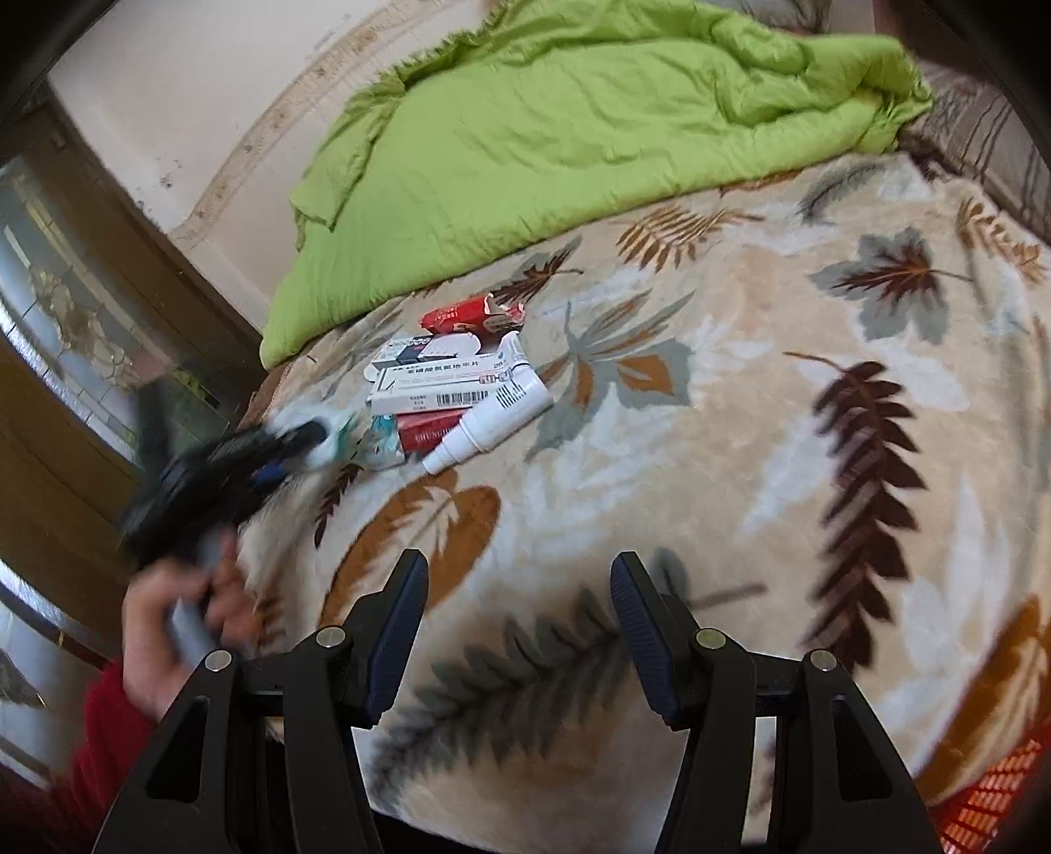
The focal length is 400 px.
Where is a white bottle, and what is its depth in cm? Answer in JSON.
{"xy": [493, 421], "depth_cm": 26.2}
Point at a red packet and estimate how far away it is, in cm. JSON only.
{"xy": [470, 316], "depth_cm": 32.1}
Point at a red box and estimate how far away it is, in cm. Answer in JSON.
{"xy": [431, 431], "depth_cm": 28.6}
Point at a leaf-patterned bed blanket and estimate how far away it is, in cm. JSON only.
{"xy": [723, 395], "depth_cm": 20.0}
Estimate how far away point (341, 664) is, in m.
0.071
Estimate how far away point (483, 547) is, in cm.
22.3
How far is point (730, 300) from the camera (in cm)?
22.9
